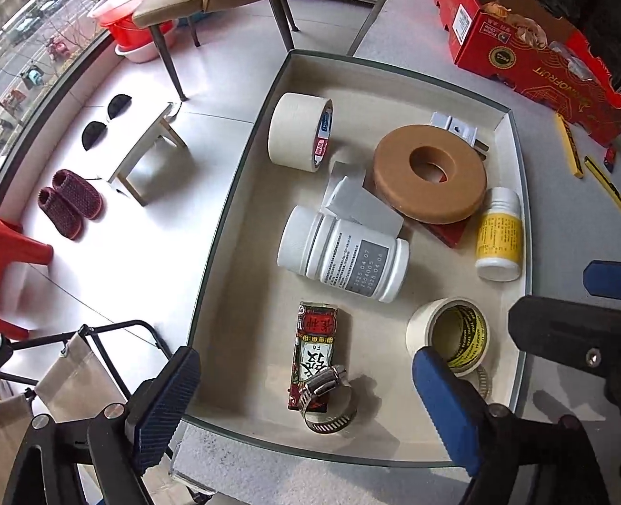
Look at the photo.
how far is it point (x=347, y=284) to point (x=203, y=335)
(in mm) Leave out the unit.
86

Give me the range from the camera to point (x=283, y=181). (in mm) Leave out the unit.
199

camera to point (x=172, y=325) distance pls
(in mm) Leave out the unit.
670

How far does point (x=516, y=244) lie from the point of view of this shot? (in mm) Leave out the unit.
158

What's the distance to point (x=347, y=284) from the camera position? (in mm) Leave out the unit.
145

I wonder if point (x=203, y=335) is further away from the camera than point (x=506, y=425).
yes

